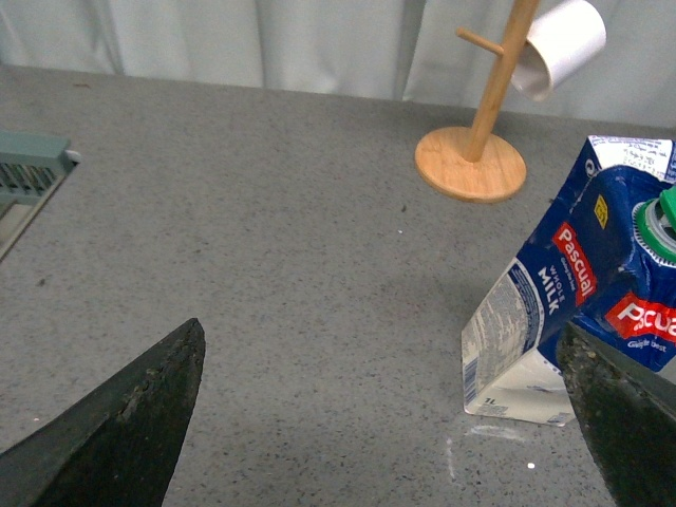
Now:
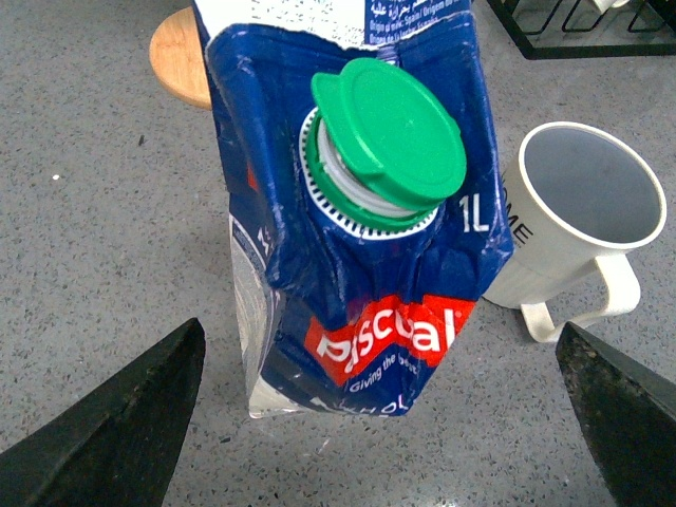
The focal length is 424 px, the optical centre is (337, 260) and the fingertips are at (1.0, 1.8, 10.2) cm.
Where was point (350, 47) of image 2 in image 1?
[662, 180]
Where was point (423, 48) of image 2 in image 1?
out of view
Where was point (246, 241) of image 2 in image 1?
[522, 276]
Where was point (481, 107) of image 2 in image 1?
out of view
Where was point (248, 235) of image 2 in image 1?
[527, 272]
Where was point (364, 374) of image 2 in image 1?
[638, 339]
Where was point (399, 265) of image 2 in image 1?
[670, 285]
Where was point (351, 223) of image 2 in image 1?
[656, 255]
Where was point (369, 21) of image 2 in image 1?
[668, 170]
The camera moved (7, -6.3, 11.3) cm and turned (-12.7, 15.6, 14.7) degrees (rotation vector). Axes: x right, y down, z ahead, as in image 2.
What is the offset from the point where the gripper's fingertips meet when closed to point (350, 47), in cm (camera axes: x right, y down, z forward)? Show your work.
Match in image 1: (662, 180)
Lens distortion: small
Without the rotation = (662, 180) rotated by (12.7, -15.6, -14.7) degrees = (487, 34)
Shift in x = 487 - 350 = 137 px
Pixels from centre = 487 - 337 = 150 px
Depth = (focal length × move right - pixels from centre × move ahead) / shift = (424 × 7 - 150 × 11.3) / 137 = (2968 - 1695) / 137 = 1273 / 137 = 9.3 cm
Right of the camera = (x - centre x) × depth / focal length = (350 - 337) × 9.3 / 424 = 0.3 cm
Down from the camera = (y - centre y) × depth / focal length = (47 - 260) × 9.3 / 424 = -4.7 cm
Offset = (right, down, depth) - fingertips = (0.3, -4.7, 9.3) - (1.0, 1.8, 10.2) = (-0.7, -6.5, -0.9) cm
Is that point where the fingertips would close? no
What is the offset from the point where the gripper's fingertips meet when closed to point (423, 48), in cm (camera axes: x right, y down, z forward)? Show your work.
Match in image 1: out of view, so can't triangulate
Estimated depth ≈ 8.9 cm
Right of the camera = (x - centre x) × depth / focal length = (423 - 337) × 8.9 / 424 = 1.8 cm
Down from the camera = (y - centre y) × depth / focal length = (48 - 260) × 8.9 / 424 = -4.5 cm
Offset = (right, down, depth) - fingertips = (1.8, -4.5, 8.9) - (1.0, 1.8, 10.2) = (0.8, -6.3, -1.3) cm
Is that point where the fingertips would close? no
